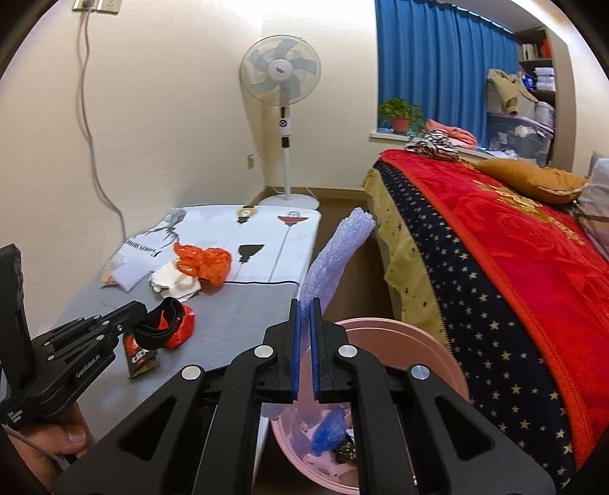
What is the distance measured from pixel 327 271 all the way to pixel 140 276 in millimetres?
438

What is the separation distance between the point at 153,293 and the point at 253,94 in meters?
1.201

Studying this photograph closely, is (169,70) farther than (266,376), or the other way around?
(169,70)

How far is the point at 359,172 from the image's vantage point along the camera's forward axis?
156.3cm

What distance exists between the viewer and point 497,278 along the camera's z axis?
207 mm

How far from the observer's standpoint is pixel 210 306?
0.349 m

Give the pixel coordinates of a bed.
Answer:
[514, 248]

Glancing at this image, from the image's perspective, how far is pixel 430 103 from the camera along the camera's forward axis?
163.8cm

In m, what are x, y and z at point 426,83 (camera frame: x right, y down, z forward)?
(1.154, -1.574, 1.563)

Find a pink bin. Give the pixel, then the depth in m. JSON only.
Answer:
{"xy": [438, 354], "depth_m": 0.271}

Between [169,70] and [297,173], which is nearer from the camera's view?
[169,70]

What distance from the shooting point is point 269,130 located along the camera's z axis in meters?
1.458

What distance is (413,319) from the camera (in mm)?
410

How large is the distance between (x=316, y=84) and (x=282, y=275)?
1.171 meters

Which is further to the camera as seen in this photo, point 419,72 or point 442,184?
point 419,72

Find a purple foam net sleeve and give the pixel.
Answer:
(335,255)

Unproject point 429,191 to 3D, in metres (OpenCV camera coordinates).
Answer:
(0.283, -0.134, 0.465)

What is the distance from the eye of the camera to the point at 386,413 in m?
0.051

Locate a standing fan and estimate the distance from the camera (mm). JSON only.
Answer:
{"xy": [282, 76], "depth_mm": 977}

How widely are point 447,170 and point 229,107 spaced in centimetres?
101.4

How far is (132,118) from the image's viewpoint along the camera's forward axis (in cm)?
42.6
